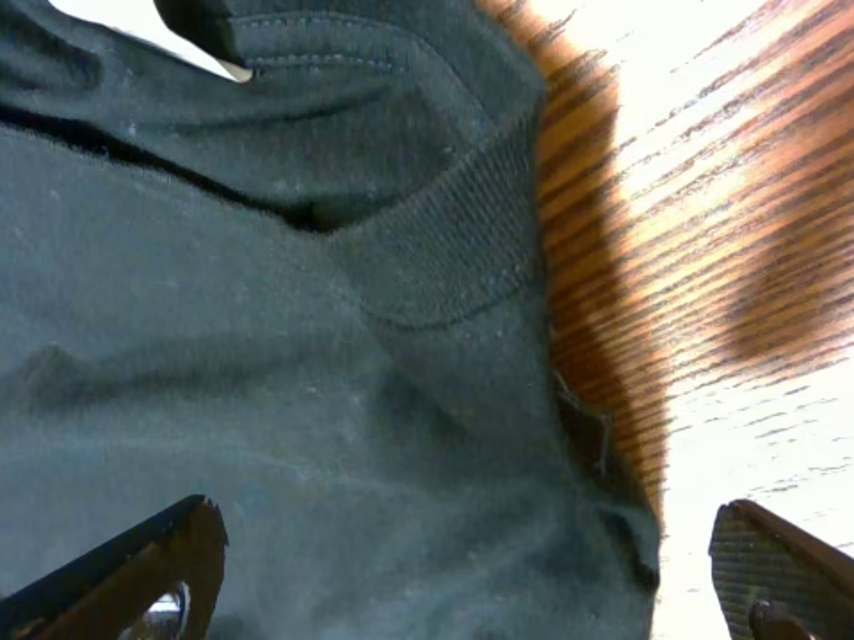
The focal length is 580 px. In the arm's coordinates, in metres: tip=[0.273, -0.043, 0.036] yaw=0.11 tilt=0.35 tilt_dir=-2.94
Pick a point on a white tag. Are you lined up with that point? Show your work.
White tag: at (148, 27)
Where the gripper would land: (523, 409)
Offset right in the image ≈ -0.083 m
Offset up in the image ≈ 0.075 m
Image right, in the arm's axes = (cos(yaw), sin(yaw)) = (cos(0.11), sin(0.11)) = (0.994, 0.110)
Image up, in the arm's axes = (-sin(yaw), cos(yaw)) = (-0.110, 0.994)
Move = offset right × image right + offset up × image up = -0.083 × (0.994, 0.110) + 0.075 × (-0.110, 0.994) = (-0.091, 0.065) m
New position = tip + move = (0.273, -0.043) + (-0.091, 0.065) = (0.182, 0.022) m
Length of the move = √((-0.091)² + 0.065²) = 0.112 m
Lined up (within 0.02 m)? 0.112 ≥ 0.02, so no
